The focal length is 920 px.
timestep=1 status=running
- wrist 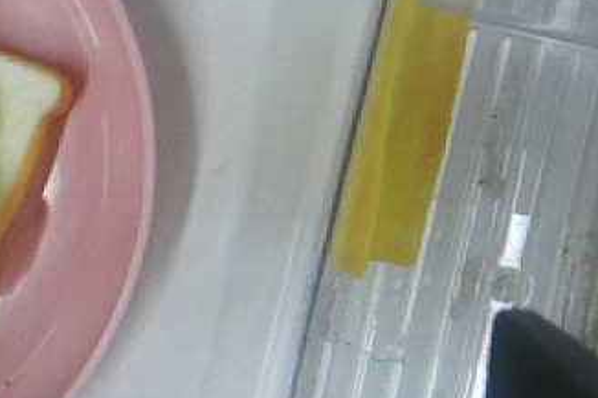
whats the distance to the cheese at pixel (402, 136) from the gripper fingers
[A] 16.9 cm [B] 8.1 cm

A

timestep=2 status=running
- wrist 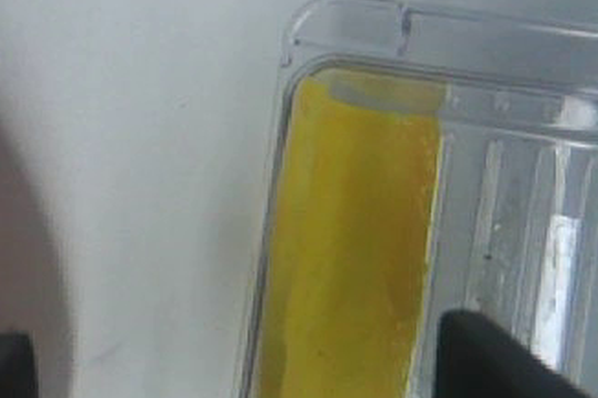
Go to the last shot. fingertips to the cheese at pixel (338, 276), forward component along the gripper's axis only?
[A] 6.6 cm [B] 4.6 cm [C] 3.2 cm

A

